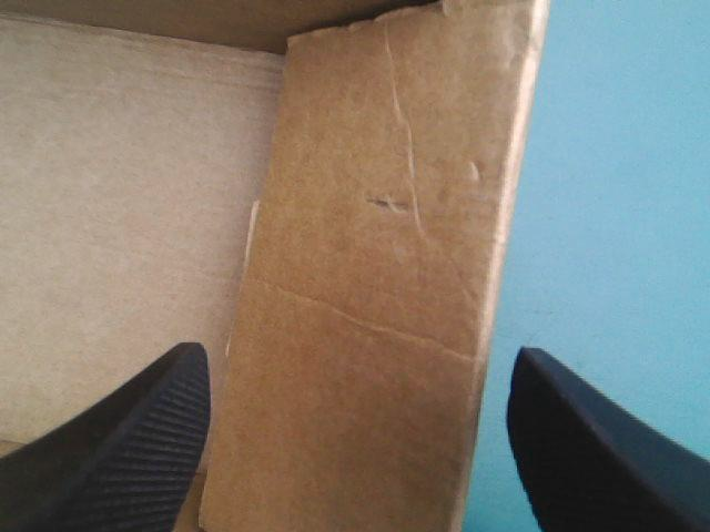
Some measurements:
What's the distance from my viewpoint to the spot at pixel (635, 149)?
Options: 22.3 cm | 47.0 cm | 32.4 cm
22.3 cm
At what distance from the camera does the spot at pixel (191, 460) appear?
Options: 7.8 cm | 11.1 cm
11.1 cm
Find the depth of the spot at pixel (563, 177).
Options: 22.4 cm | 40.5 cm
22.4 cm
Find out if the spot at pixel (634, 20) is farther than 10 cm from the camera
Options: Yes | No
Yes
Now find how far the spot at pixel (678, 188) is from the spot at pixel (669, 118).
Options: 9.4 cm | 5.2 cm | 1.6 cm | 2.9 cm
2.9 cm
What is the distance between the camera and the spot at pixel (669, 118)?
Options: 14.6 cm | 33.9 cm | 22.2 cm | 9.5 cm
22.2 cm
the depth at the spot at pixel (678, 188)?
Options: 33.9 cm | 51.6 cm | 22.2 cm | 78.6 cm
22.2 cm
